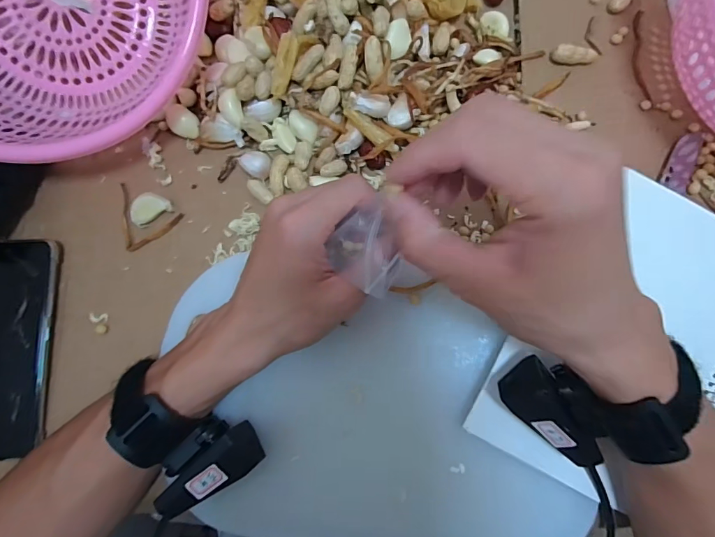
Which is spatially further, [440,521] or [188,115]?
[188,115]

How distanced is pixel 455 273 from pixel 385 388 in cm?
15.1

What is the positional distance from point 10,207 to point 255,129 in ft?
0.70

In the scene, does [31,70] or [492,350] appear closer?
[492,350]

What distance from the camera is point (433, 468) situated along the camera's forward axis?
0.30 metres

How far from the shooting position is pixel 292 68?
1.048 feet

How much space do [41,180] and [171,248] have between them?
130mm

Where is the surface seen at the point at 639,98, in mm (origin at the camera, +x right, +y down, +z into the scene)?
(224, -135, 335)

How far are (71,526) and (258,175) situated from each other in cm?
26.2

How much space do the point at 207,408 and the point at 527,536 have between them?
9.08 inches

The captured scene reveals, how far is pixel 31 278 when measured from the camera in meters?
0.34

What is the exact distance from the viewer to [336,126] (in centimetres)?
33.4

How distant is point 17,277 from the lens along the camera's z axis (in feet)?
1.10

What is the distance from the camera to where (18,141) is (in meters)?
0.31

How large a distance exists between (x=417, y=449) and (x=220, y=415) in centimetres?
14.5

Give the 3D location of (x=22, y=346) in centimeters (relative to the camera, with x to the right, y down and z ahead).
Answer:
(-25.4, 5.9, 32.5)

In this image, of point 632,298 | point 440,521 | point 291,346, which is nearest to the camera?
point 632,298

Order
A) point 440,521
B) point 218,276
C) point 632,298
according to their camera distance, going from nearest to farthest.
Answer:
point 632,298, point 440,521, point 218,276

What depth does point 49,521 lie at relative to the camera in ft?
0.85

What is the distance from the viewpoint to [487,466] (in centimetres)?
29.9

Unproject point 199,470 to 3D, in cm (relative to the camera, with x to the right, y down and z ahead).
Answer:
(-10.2, 13.0, 27.6)

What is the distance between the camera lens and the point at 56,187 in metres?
0.36
